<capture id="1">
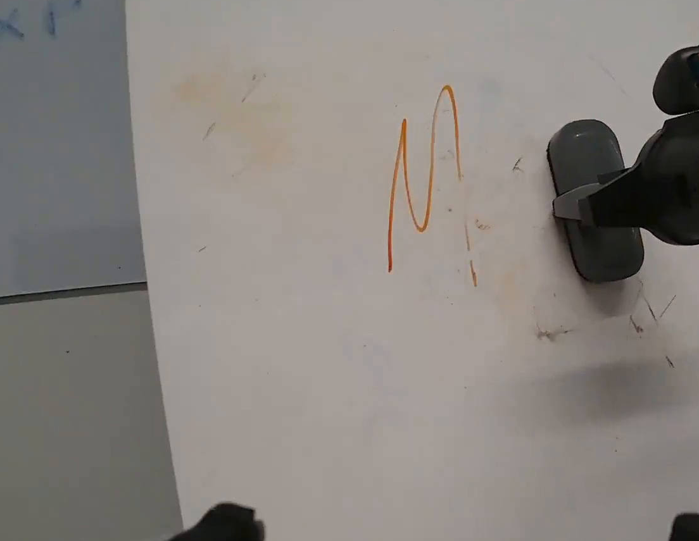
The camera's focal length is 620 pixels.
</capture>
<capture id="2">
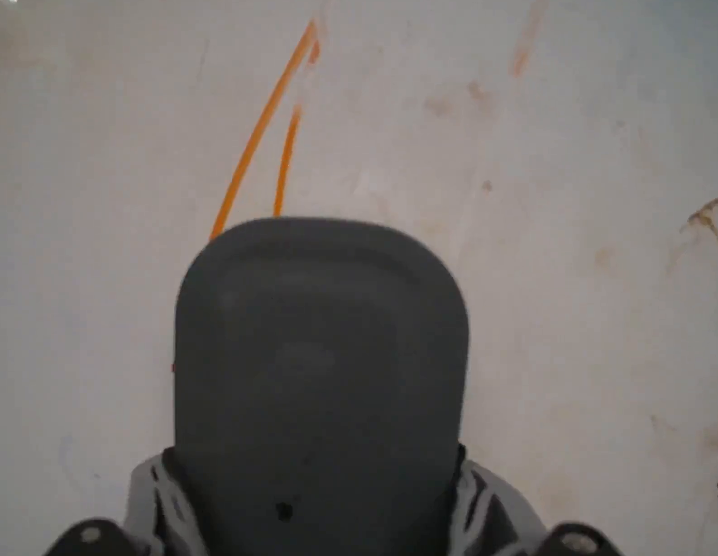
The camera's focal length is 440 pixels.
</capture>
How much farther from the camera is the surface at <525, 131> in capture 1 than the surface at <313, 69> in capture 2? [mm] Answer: 361 mm.
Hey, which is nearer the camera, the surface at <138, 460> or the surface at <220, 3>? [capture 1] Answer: The surface at <220, 3>.
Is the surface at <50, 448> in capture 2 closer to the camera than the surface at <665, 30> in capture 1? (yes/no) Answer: Yes.
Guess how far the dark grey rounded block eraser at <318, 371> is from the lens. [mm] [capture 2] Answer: Approx. 83 mm.
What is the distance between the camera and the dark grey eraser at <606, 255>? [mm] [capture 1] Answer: Approx. 437 mm.
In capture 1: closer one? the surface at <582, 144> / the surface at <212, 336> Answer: The surface at <212, 336>.
